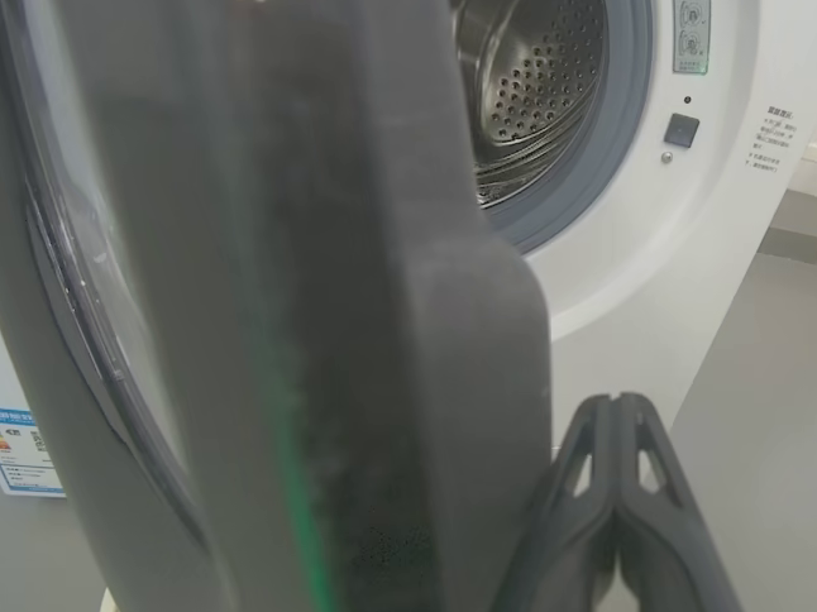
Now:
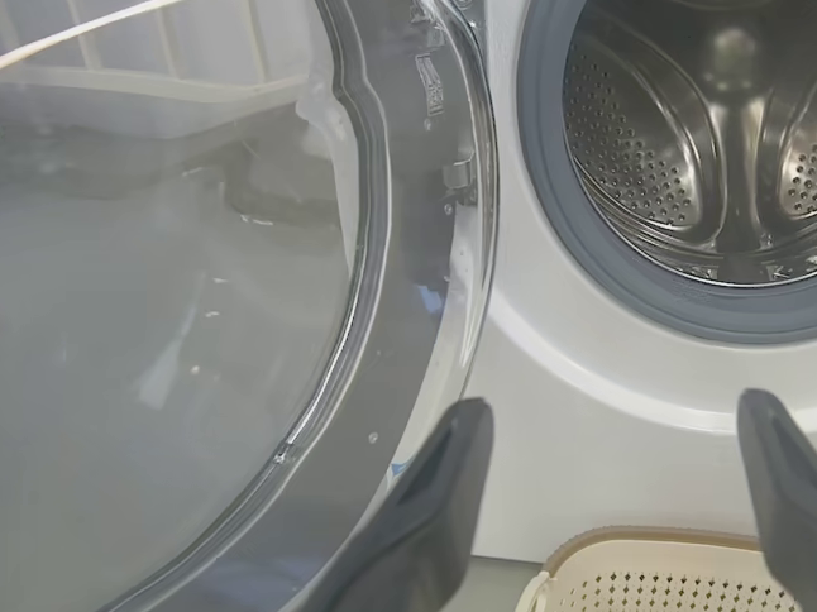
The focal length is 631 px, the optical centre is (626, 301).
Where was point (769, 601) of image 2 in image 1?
hidden
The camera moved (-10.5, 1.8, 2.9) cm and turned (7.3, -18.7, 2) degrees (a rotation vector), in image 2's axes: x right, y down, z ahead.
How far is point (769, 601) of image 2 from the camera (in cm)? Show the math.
Match in image 1: hidden, so can't triangulate
Estimated depth ≈ 52.3 cm
